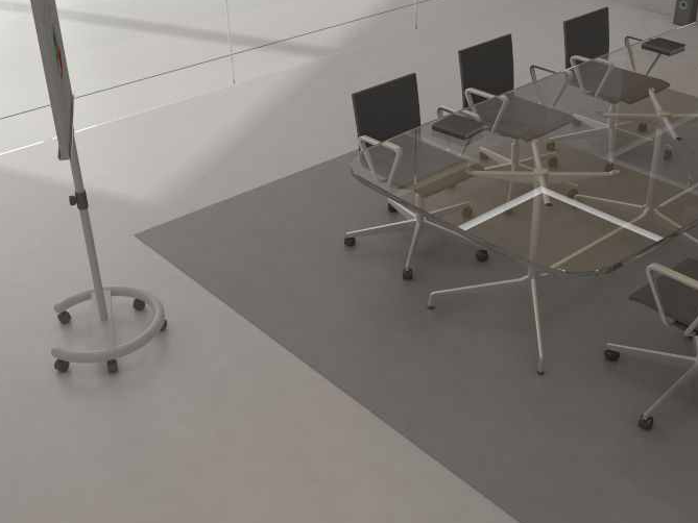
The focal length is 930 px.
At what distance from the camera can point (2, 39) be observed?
5.58m

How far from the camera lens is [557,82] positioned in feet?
15.4

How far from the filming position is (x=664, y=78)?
4705 mm

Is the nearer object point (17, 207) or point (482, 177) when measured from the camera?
point (482, 177)

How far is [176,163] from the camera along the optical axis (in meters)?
5.69

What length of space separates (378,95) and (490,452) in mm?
1901

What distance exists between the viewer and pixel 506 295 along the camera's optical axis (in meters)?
4.34

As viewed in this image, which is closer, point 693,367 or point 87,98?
point 693,367

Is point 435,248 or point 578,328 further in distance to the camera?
point 435,248

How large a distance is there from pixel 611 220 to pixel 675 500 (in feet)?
3.34

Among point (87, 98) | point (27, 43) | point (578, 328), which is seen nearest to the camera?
point (578, 328)

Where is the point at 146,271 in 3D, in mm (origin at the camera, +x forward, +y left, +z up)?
(4626, 1007, -48)

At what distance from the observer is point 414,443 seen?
138 inches

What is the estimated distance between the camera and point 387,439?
140 inches

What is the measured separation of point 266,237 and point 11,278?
4.19 ft

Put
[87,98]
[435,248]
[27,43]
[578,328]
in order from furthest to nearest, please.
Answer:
[87,98], [27,43], [435,248], [578,328]

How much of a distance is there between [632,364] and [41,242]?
3.04 m

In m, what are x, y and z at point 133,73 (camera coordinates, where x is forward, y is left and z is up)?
(6.25, 1.47, 1.28)

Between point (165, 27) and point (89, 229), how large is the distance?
9.30 feet

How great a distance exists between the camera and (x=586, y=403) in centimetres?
368

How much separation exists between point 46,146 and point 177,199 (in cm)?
126

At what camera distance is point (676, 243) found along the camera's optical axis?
4695 mm

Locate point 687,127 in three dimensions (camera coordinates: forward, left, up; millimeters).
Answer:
(4171, -1541, 611)
